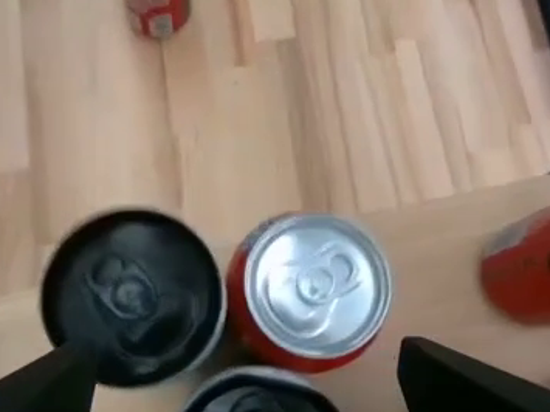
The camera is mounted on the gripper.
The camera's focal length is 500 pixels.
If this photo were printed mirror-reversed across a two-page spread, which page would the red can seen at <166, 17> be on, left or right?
right

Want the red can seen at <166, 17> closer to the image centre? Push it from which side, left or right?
left

